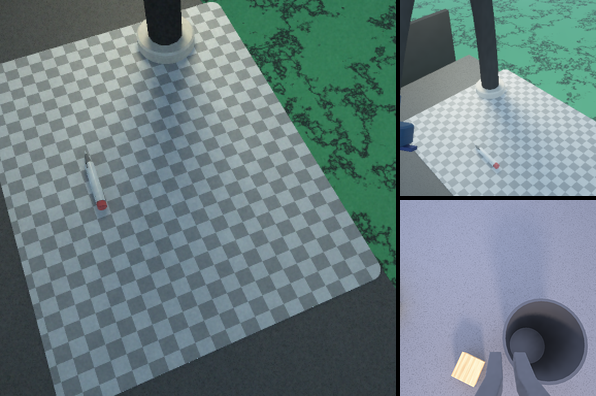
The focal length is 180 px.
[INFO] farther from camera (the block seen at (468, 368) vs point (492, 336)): point (492, 336)
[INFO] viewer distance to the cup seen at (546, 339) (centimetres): 25.2
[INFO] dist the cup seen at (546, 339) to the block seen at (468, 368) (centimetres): 11.5
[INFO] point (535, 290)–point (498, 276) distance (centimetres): 6.5
